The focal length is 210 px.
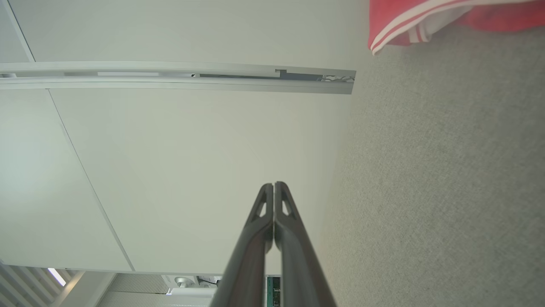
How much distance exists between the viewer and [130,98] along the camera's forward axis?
2.248 ft

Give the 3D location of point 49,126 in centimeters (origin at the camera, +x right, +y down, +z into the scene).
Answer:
(-80.6, -15.9, 73.0)

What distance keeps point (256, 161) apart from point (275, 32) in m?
0.423

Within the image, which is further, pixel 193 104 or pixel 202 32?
pixel 193 104

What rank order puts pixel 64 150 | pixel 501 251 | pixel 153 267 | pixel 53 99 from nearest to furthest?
pixel 501 251
pixel 53 99
pixel 64 150
pixel 153 267

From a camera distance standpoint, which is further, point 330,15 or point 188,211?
point 188,211

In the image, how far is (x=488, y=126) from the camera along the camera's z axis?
4.99 inches

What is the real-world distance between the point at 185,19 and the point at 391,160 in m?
0.646

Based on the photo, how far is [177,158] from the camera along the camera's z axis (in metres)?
0.798

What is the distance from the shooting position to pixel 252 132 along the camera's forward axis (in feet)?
2.440

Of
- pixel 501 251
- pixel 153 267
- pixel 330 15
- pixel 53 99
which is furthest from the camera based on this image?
pixel 153 267

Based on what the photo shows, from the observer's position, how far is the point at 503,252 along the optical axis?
0.118m

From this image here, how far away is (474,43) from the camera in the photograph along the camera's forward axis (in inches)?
5.32

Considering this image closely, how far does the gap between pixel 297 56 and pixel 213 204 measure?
2.153ft

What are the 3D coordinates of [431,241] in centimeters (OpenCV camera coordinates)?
(13.3, 5.9, 17.1)

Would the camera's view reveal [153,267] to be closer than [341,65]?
No

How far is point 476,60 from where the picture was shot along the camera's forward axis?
5.28 inches

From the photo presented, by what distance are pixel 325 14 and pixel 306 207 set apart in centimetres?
68.5

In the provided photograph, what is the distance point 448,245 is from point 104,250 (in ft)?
4.594

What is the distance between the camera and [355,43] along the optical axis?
599 mm

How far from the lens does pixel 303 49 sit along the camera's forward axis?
609 mm

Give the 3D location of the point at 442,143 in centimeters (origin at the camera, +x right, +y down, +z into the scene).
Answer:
(13.5, -2.2, 16.2)

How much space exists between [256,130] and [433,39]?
1.965 feet
